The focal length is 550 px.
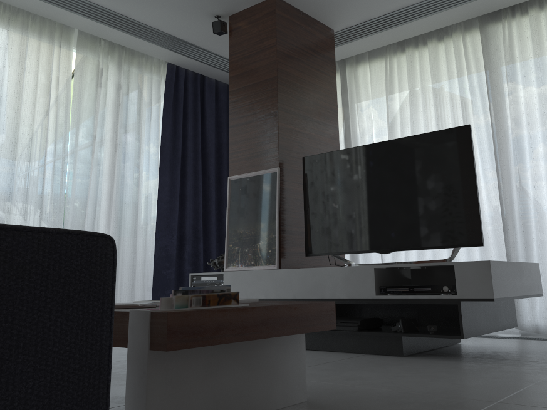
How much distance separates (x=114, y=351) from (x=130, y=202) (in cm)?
154

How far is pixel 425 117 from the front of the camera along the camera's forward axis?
4.82 meters

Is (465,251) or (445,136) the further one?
(465,251)

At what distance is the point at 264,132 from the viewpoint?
403cm

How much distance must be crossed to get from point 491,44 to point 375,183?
1.89 m

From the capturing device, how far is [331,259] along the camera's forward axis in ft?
14.0

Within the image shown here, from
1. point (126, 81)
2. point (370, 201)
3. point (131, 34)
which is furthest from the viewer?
point (126, 81)

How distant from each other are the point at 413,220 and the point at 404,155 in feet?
1.33

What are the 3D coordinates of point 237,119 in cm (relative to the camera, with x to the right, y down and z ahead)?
(-27, -66, 422)

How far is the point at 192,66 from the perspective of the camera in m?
5.47

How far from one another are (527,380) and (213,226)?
144 inches

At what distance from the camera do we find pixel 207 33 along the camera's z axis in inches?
186

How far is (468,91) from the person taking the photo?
15.2 feet

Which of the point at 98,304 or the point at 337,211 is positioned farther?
the point at 337,211

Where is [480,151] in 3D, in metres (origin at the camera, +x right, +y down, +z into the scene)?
(1.69, -0.43, 4.48)

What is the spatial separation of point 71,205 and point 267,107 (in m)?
1.81

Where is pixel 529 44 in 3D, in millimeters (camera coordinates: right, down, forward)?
(2056, -1289, 4314)

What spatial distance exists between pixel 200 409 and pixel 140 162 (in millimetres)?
3597

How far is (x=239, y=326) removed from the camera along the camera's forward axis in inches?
68.1

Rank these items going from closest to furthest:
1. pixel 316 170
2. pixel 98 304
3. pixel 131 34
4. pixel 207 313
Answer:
pixel 98 304 → pixel 207 313 → pixel 316 170 → pixel 131 34

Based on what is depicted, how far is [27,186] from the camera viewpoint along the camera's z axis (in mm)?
4224

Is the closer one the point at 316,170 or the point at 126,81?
the point at 316,170

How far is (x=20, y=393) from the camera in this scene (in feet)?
2.67
